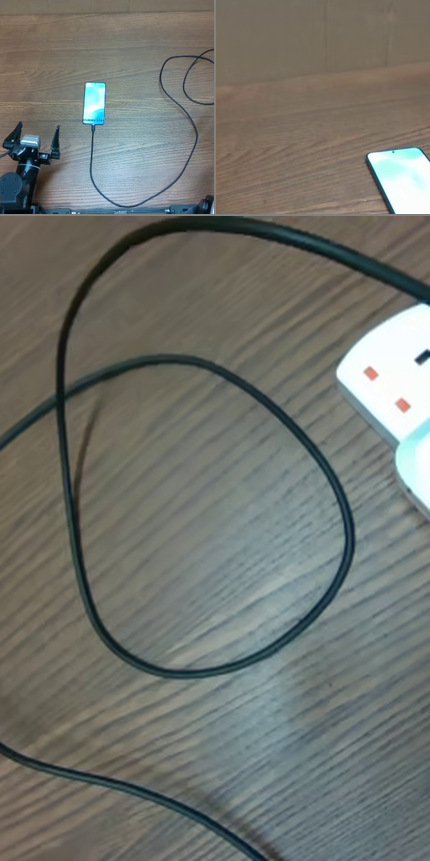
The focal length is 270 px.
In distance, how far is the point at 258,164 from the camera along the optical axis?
1.191 feet

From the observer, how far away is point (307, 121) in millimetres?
458

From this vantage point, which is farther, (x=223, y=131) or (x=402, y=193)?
(x=223, y=131)

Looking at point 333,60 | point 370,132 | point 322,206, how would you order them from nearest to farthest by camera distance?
point 322,206 < point 370,132 < point 333,60

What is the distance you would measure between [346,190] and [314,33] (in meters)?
0.37

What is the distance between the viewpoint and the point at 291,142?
40.5 cm

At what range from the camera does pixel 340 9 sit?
0.58 m

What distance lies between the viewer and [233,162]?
1.202 feet

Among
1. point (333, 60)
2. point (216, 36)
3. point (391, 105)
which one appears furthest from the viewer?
point (333, 60)

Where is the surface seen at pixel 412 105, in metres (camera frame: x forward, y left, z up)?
(0.497, -0.155, 0.003)

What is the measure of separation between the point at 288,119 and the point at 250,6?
0.813 feet

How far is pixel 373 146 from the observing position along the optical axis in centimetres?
39.7

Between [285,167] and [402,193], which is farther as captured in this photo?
[285,167]

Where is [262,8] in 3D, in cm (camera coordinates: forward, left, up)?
(53.6, 12.3, 19.8)

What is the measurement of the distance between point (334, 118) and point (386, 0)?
0.30 metres

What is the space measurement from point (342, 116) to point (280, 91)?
0.15m

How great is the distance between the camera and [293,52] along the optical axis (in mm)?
592

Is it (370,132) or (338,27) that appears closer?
(370,132)

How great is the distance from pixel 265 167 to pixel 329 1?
37.4 cm

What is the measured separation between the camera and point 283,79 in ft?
2.01

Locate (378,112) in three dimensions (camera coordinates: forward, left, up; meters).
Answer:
(0.479, -0.094, -0.009)

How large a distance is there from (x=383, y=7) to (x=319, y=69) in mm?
188

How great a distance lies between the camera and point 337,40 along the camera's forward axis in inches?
23.80
